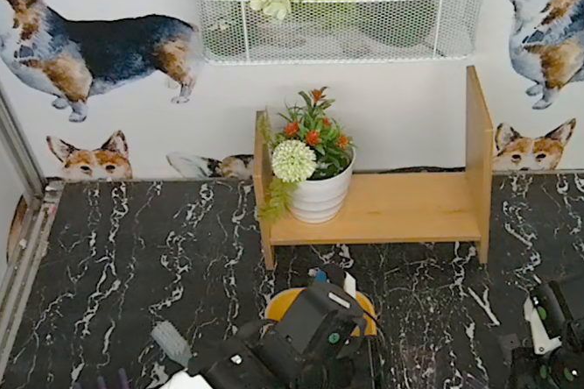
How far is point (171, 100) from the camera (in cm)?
114.2
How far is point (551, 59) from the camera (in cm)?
109.7
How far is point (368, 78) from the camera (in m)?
1.115
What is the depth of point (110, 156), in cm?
124.2
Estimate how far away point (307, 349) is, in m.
0.587
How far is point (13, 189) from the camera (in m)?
1.224
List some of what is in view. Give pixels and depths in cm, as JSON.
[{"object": "white wire basket", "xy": [256, 5], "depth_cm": 84.4}, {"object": "wooden shelf", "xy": [380, 208], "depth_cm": 109.1}, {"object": "potted flower plant", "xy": [311, 158], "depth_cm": 94.9}]
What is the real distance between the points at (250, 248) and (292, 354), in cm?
55.1
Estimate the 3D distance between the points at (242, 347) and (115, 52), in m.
0.676
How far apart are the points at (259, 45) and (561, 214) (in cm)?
63.3
